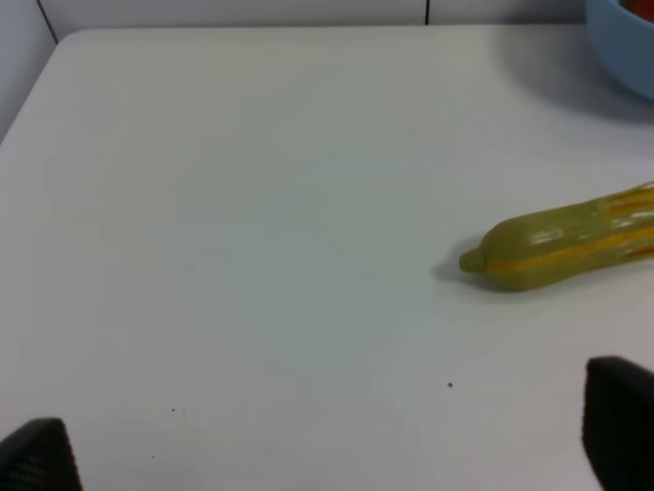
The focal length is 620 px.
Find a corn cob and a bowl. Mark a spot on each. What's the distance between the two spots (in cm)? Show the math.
Corn cob: pixel (566, 250), depth ≈ 35.6 cm
Bowl: pixel (624, 46), depth ≈ 46.8 cm
Gap in the image plane ≈ 17.3 cm
Depth gap = 46.8 − 35.6 = 11.2 cm
Distance = √(gap in the image plane² + depth gap²) = √(17.3² + 11.2²) = 20.6 cm
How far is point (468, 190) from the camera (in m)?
0.45
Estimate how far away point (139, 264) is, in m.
0.41
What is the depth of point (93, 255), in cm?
41.7
